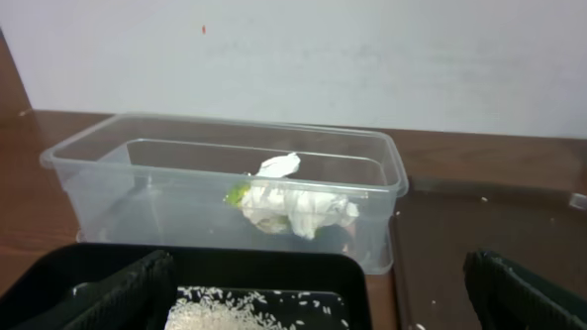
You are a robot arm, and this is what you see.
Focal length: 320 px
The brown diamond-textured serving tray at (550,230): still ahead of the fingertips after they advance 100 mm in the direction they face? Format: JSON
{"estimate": true}
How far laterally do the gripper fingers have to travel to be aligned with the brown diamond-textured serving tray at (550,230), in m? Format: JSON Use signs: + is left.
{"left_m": -0.285}
